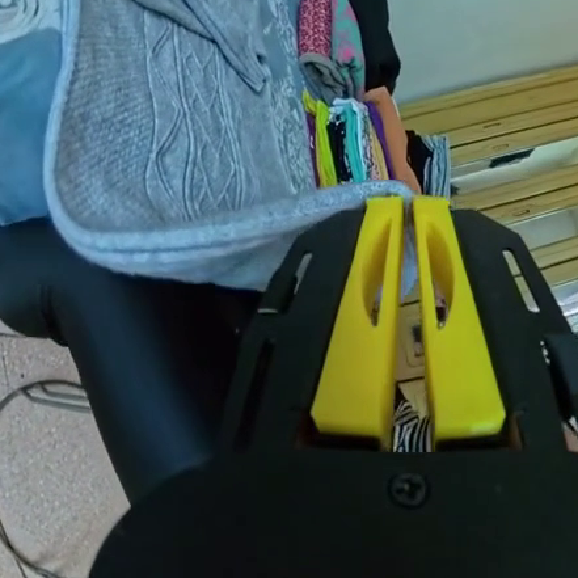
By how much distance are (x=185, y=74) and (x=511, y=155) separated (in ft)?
6.35

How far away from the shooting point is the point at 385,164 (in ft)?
3.31

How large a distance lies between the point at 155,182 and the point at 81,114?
118mm

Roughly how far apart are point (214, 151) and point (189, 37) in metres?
0.19

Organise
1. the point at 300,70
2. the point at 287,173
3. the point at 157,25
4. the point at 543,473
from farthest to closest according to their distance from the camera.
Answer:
the point at 300,70, the point at 287,173, the point at 157,25, the point at 543,473

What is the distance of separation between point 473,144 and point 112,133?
202.4 centimetres

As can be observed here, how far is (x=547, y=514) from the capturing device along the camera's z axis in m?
0.04

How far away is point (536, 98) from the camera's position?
5.340ft

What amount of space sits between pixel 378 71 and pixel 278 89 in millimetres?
452

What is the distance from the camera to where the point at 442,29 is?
1.41 metres

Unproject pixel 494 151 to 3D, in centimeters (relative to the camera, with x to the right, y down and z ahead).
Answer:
(114.7, -76.8, 174.9)

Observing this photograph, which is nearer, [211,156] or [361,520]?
[361,520]

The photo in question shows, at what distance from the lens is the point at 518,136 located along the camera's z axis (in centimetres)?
168.3

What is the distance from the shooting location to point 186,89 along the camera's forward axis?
462 millimetres

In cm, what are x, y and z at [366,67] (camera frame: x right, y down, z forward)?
(23.3, -76.0, 110.0)

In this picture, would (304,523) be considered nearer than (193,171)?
Yes

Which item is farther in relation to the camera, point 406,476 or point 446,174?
point 446,174

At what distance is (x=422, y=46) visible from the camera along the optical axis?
1546 millimetres

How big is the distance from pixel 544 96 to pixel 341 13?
1.47m

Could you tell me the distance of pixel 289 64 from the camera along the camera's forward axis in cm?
98.6

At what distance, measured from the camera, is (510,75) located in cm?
173.0

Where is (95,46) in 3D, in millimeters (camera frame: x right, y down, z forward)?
(-217, -223, 307)

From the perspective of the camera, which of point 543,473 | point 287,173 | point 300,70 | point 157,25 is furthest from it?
point 300,70
